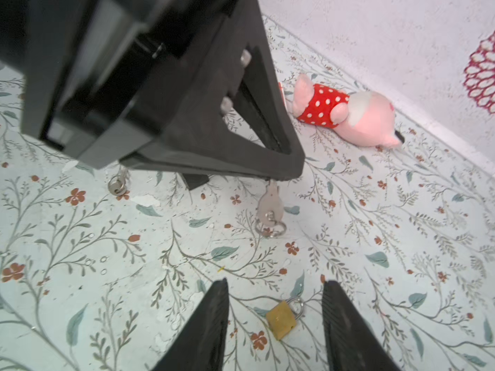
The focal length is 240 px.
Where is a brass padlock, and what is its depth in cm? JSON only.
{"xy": [282, 319], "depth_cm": 23.8}
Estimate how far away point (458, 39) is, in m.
0.473
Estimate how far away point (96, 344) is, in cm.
20.1
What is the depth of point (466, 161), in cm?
50.9
